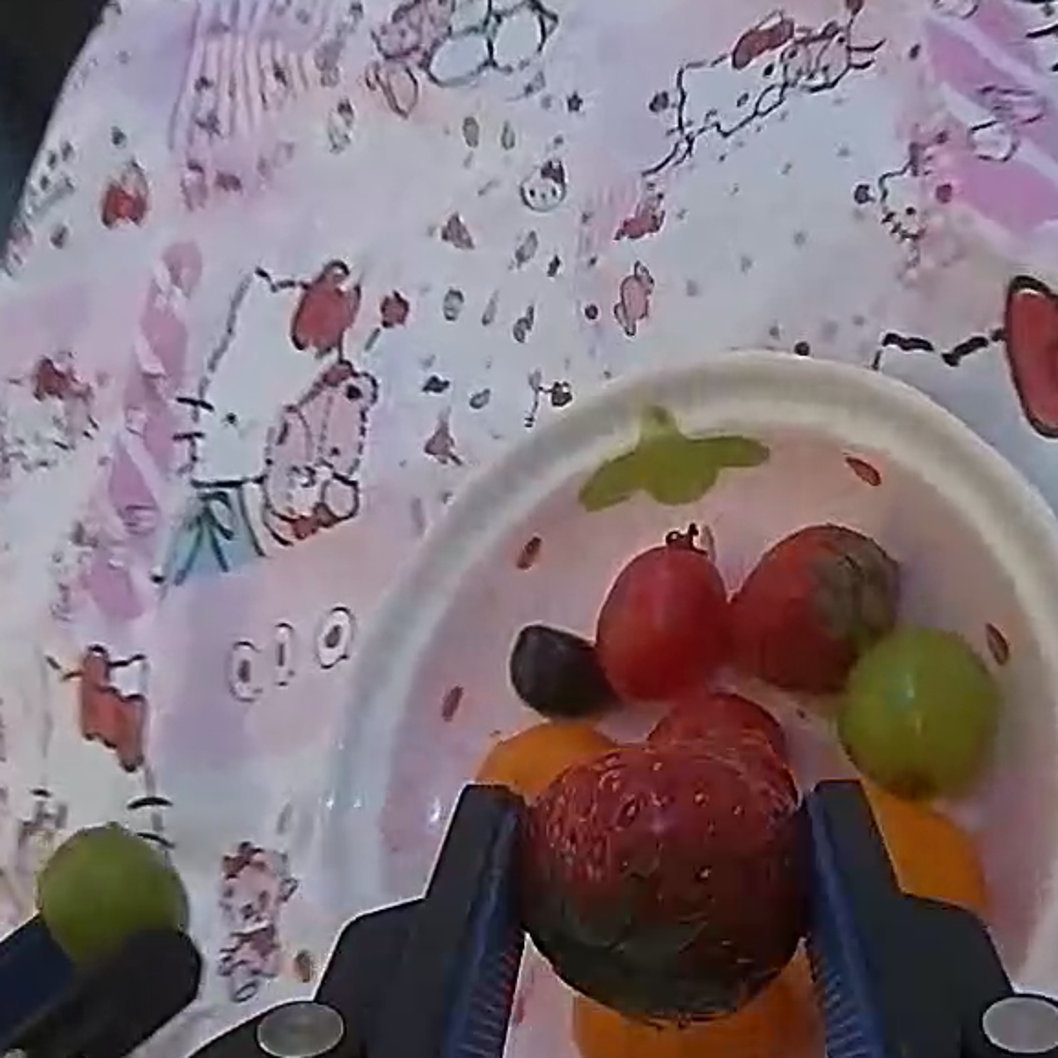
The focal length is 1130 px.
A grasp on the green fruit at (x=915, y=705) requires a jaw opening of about 30mm.
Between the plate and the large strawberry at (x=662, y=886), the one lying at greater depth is the plate.
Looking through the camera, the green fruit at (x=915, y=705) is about 202mm away.
